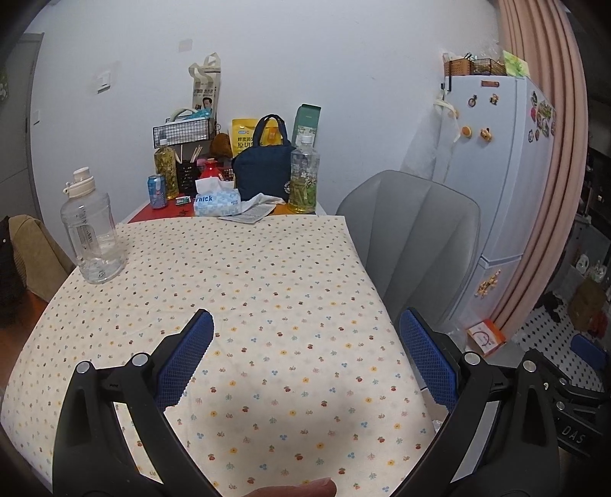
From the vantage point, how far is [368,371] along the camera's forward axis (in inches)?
10.46

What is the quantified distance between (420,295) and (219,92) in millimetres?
1104

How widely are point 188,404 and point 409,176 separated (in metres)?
0.805

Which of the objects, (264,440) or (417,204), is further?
(417,204)

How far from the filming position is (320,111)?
885 mm

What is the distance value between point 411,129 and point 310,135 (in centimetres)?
56.5

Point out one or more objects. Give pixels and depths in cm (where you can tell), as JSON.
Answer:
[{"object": "clear water jug", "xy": [92, 237]}, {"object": "navy bag", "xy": [264, 170], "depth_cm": 71.4}, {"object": "dotted tablecloth", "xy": [237, 291], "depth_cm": 38.4}]

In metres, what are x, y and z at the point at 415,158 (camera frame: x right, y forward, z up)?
(0.578, 1.081, 0.456)

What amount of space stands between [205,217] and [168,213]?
0.556ft

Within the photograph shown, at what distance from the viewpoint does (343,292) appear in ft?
1.324

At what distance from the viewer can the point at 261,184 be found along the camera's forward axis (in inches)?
28.79

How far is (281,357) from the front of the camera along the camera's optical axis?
0.280 m

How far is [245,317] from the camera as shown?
1.101ft

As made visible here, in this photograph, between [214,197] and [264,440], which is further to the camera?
[214,197]

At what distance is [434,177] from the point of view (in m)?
1.124

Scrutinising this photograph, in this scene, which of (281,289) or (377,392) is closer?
(377,392)

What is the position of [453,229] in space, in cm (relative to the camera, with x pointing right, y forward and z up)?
(39.3, 53.2, 4.1)

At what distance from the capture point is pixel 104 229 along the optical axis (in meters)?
0.335
